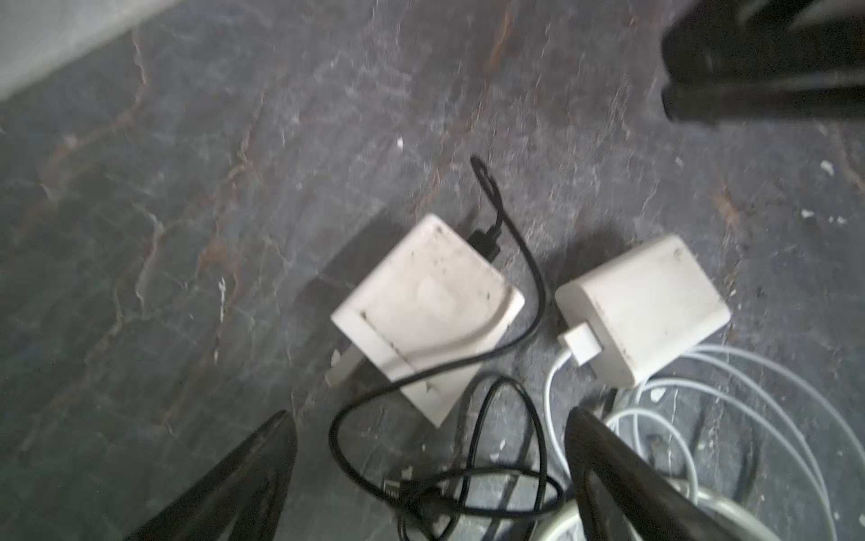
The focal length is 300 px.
1. I want to point straight at the white charger block at (650, 305). In my camera view, up or down?
Up.
2. How far is the white charger block at (650, 305) from where the picture was taken, in centimetres?
Around 13.1 centimetres.
3. Must the jaws be moved left so they line up with the white charger block at (650, 305)?
Nope.
